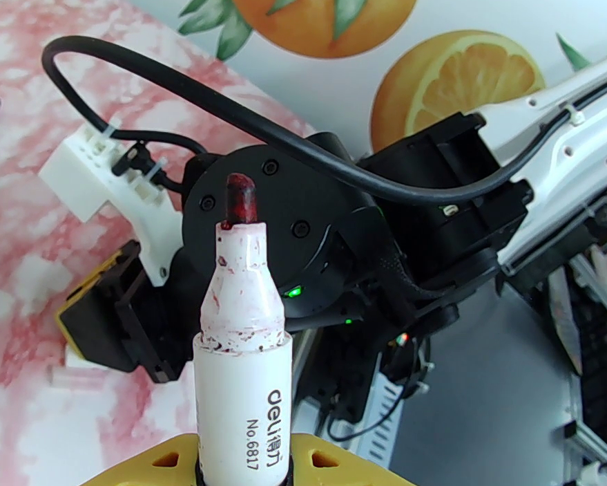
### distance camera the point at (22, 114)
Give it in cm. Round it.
37 centimeters

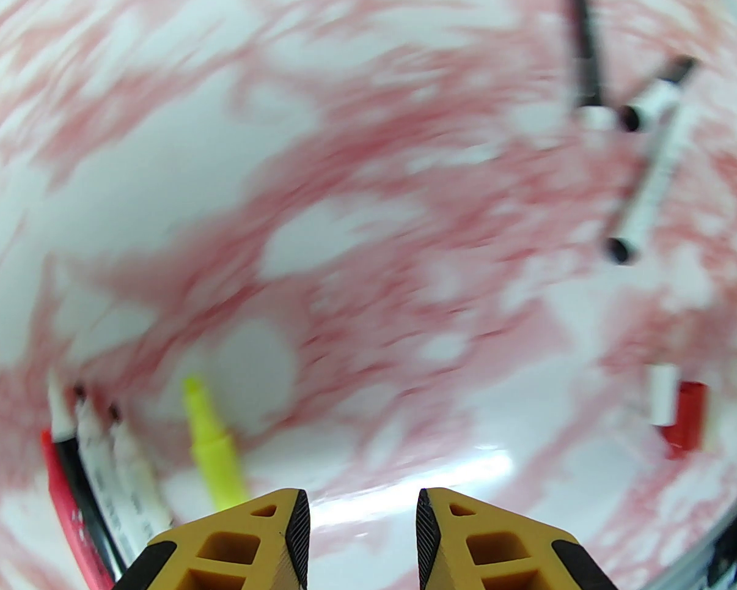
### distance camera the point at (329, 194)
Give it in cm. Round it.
16 centimeters

